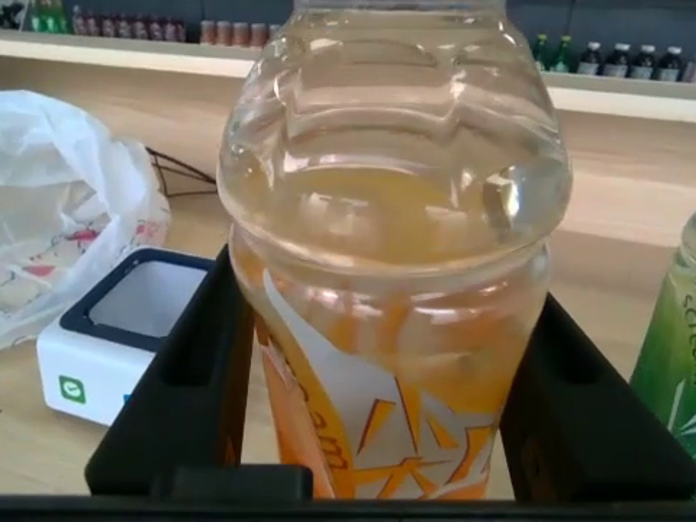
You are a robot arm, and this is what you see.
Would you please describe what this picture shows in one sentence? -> A black gripper is around a clear plastic bottle with an orange and white label, with a white device, a plastic bag and a green bottle nearby and a shelf of small bottles behind.
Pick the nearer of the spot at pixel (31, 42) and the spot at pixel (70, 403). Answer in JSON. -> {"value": "spot at pixel (70, 403)"}
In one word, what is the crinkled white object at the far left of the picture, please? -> Bag
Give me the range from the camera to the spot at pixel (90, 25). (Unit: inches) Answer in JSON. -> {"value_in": 72.6}
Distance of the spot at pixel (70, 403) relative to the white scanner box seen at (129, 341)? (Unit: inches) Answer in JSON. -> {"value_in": 2.2}
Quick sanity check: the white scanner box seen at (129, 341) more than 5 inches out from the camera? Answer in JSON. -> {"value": true}
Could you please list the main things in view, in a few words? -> Bottles, plastic bag, white device, shelf, black gripper
